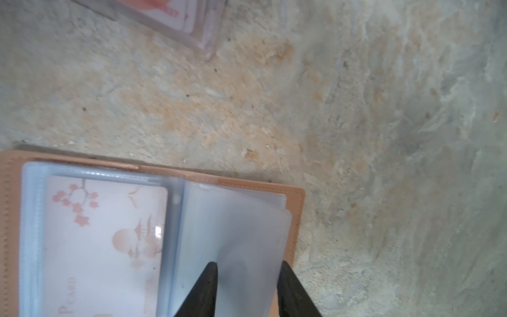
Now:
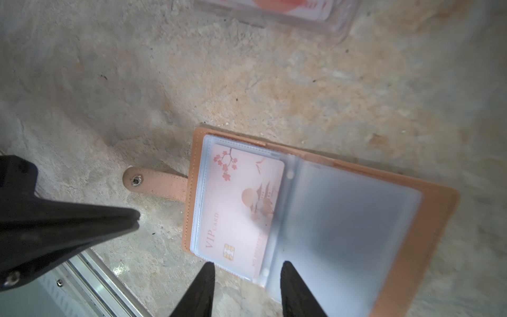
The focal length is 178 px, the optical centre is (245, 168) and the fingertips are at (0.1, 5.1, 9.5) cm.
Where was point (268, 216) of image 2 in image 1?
[155, 257]
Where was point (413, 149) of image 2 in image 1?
[275, 160]
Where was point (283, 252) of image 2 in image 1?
[182, 289]
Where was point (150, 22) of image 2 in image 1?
out of view
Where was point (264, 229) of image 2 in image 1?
[152, 274]
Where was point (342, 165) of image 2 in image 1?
[226, 182]
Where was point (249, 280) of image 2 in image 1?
out of view
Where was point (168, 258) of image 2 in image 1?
out of view
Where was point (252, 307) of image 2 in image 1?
out of view
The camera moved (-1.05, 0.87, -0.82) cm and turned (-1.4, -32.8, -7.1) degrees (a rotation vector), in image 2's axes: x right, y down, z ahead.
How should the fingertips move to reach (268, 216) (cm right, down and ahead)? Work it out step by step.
In image 1: (155, 257)
Lens distortion: small, but non-square pixels can throw off triangulation
Depth ≈ 12.8 cm
Right of the camera ≈ 1.6 cm
Down from the camera ≈ 3.2 cm
Offset = (right, down, depth) - fingertips = (1.6, 3.2, 12.8) - (0.1, 5.1, 9.5) = (1.5, -1.9, 3.3) cm
Would the fingertips close on that exact spot? no
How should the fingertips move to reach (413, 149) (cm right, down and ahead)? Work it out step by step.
In image 1: (275, 160)
Lens distortion: small
Corrected for the turn = (275, 160) rotated by (1.4, 32.8, 7.1) degrees = (409, 165)
Parallax in y = 165 - 149 = 16 px
Pixels from centre = 165 - 168 = -3 px
Depth = (focal length * move down - pixels from centre * move ahead) / parallax = (178 * 0.87 - (-3) * (-0.82)) / 16 = (154.86 - 2.46) / 16 = 152.4 / 16 = 9.5 cm
Right of the camera = (x - centre x) * depth / focal length = (413 - 245) * 9.5 / 178 = 9.0 cm
Down from the camera = (y - centre y) * depth / focal length = (149 - 168) * 9.5 / 178 = -1.0 cm
Offset = (right, down, depth) - fingertips = (9.0, -1.0, 9.5) - (0.1, 5.1, 9.5) = (8.9, -6.1, 0.0) cm
Would the fingertips close on that exact spot? no
